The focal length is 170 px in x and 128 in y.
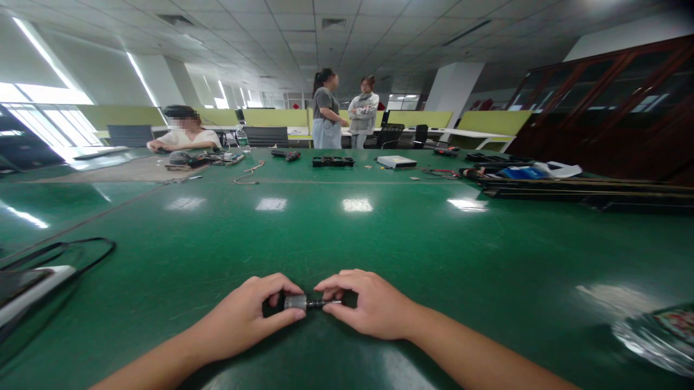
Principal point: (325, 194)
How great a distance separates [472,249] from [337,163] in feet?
2.45

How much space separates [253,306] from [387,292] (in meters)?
0.17

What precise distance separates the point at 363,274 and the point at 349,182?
55.3cm

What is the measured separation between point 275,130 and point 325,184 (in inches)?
62.14

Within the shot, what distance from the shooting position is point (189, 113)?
1.32 m

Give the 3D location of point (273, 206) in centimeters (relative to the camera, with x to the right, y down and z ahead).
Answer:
(-16.4, 4.9, 53.6)

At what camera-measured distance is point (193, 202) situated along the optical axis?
22.06 inches

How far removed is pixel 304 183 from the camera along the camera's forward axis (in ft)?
2.37

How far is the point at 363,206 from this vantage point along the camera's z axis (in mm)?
550

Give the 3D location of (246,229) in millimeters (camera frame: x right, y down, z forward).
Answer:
(-205, 119, 437)

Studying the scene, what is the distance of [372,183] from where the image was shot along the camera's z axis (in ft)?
2.42

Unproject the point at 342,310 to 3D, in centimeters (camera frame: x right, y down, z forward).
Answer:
(2.3, 20.9, 23.1)

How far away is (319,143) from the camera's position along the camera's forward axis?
6.923ft

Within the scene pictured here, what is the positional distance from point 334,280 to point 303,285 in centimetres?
8.6

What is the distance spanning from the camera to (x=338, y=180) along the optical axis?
2.492 ft

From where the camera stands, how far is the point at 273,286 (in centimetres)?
24.5

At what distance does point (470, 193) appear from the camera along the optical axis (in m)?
0.68

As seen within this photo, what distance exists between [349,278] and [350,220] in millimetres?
245
